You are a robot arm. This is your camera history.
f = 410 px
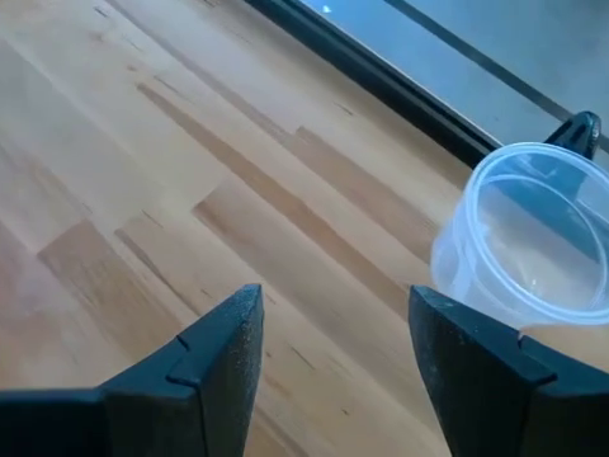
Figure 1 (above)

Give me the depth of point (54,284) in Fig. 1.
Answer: I'd estimate 25.3 cm.
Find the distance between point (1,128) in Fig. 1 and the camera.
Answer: Estimated at 29.4 cm.
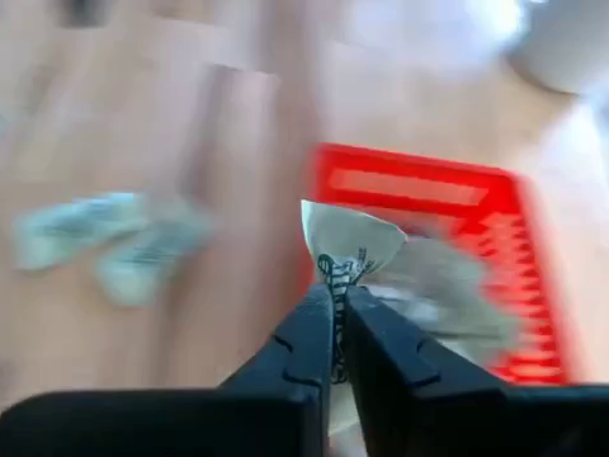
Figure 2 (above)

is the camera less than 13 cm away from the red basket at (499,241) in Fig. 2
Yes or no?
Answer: no
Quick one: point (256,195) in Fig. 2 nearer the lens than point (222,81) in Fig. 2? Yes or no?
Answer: yes
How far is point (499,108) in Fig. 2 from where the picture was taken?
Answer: 32.0 cm from the camera.
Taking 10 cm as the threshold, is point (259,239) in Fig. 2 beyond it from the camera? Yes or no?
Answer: yes
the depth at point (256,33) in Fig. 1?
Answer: 36.9 cm, roughly.
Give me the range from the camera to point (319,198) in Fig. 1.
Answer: Estimated at 30.4 cm.
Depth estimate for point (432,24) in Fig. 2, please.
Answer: The camera is 35.6 cm from point (432,24) in Fig. 2.
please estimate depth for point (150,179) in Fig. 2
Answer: About 23.3 cm.
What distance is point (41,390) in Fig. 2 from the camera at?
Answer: It's roughly 17.4 cm from the lens.
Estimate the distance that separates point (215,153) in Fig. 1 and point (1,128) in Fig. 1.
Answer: ~15.4 cm
